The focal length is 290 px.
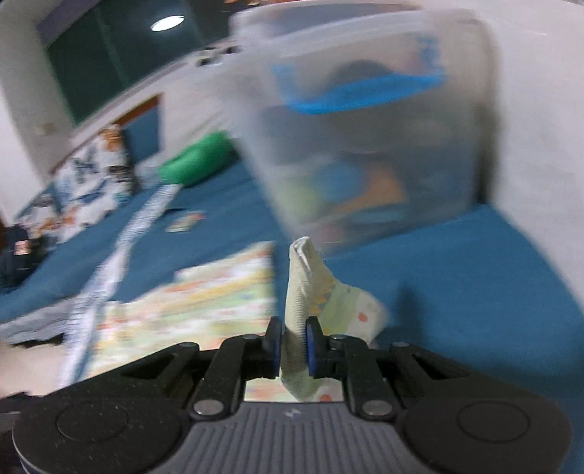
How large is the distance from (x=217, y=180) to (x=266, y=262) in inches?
20.83

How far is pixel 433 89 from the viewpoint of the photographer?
9.05 inches

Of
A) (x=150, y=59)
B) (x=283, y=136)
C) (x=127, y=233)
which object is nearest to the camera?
(x=283, y=136)

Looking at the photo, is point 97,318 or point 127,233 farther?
point 127,233

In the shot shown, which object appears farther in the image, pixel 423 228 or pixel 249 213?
pixel 249 213

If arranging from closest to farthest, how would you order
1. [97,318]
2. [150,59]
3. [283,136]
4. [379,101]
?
[379,101] → [283,136] → [97,318] → [150,59]

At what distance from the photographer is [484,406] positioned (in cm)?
4.5

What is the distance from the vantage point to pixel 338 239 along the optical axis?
0.332 metres

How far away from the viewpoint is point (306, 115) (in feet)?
0.815

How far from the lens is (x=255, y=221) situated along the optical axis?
470 mm

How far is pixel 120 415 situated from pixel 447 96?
1.067 feet

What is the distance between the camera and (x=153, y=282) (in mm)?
437

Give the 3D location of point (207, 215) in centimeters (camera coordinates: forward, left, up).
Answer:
(57.2, 17.3, 4.5)

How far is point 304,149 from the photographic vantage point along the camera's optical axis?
274 mm

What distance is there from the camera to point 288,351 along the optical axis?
12.6cm

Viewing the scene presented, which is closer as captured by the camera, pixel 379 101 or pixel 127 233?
pixel 379 101

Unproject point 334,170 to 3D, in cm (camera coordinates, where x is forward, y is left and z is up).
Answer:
(28.5, -4.3, 6.9)

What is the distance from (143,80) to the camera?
1.702 metres

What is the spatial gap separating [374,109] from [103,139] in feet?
4.760

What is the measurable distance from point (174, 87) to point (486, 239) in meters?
1.308

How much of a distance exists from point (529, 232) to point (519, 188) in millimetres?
51

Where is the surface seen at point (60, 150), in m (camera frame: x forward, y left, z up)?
(1.696, 1.880, 0.743)

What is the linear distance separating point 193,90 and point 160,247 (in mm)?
841
